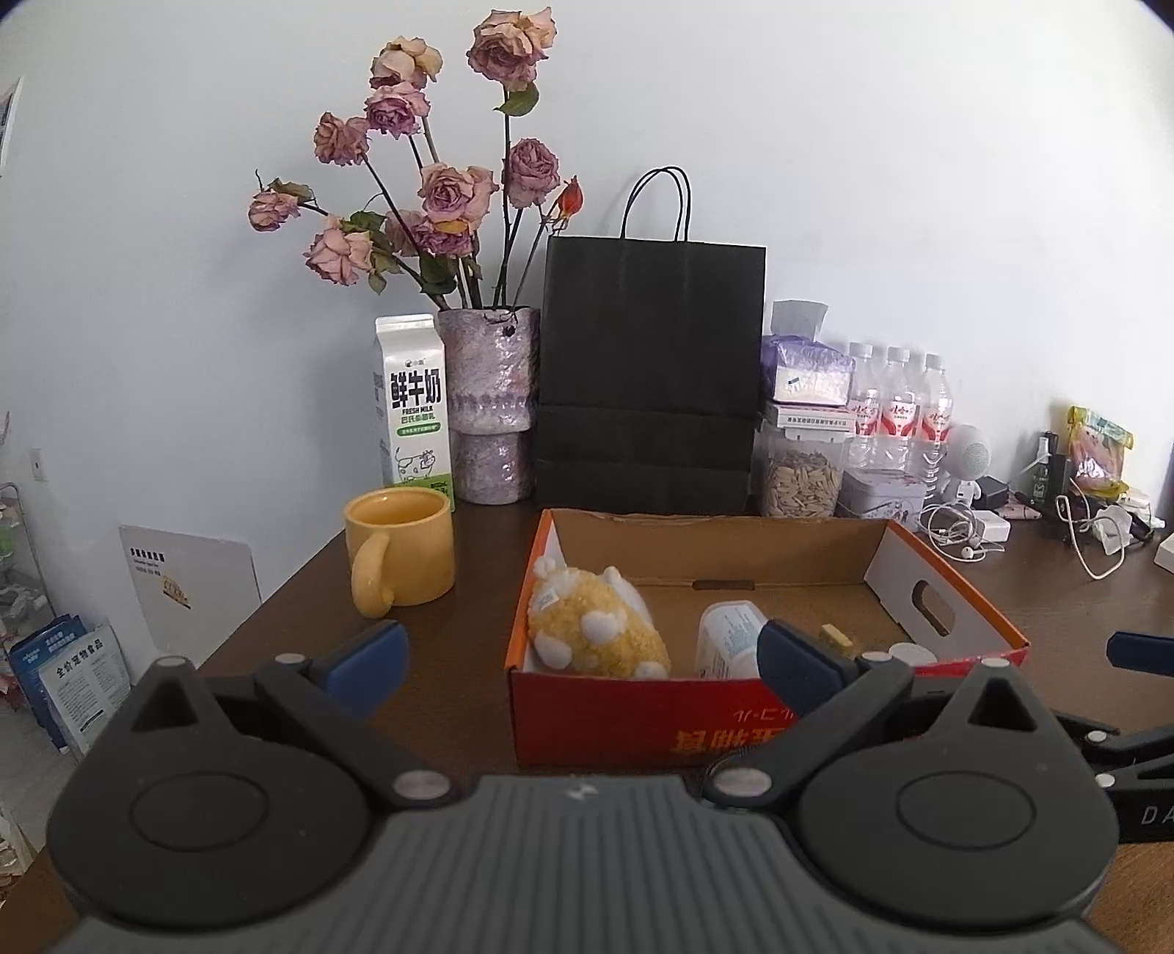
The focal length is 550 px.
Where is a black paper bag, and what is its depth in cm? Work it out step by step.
Position in the image: (650, 375)
Edges: (541, 334), (758, 345)
Apparent size = √((758 - 541)² + (345 - 334)²) = 217 px
True size ≈ 25.0 cm
Depth = focal length × true size / apparent size = 550 × 25.0 / 217 = 63.4 cm
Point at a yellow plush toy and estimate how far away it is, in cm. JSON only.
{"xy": [595, 635], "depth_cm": 29.2}
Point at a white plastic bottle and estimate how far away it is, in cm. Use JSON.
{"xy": [727, 639], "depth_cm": 30.6}
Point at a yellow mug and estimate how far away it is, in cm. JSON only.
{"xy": [400, 555], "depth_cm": 42.8}
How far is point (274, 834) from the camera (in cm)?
4.4
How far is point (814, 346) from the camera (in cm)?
56.7
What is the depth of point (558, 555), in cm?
46.0
